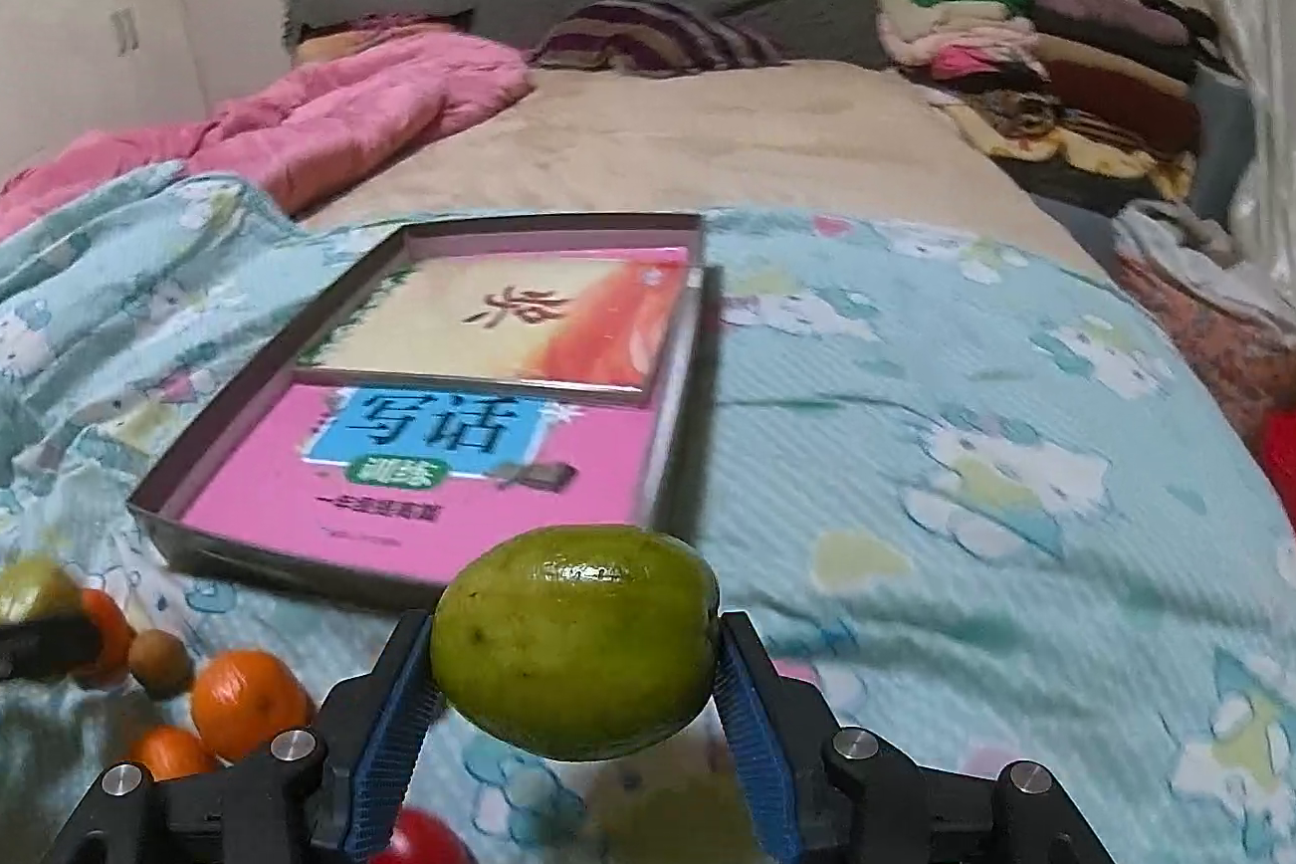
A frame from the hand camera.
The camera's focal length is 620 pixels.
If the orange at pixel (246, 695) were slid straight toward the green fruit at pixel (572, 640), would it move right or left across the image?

right

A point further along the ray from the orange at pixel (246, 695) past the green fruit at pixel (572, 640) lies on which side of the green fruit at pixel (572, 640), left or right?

right

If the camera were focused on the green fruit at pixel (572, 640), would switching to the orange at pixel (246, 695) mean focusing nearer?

no

